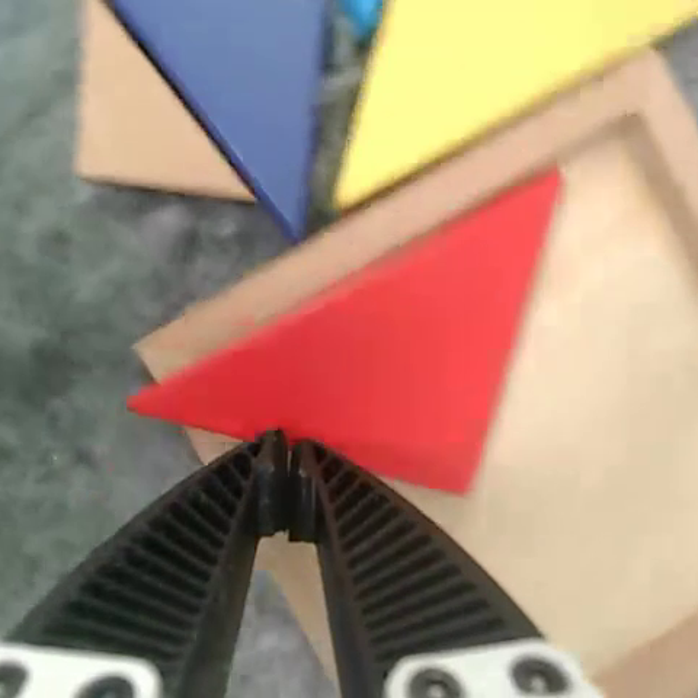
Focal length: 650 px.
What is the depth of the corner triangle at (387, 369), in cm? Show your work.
Physical size ≈ 4.9 cm
Endpoints: (339, 281), (454, 491)
Size in pixels = sqrt((454 - 339)^2 + (491 - 281)^2) = 239 px
Depth = focal length * physical size / size in pixels = 650 * 4.9 / 239 = 13.3 cm
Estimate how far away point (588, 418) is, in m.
0.14
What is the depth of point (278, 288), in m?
0.13
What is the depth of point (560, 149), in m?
0.13
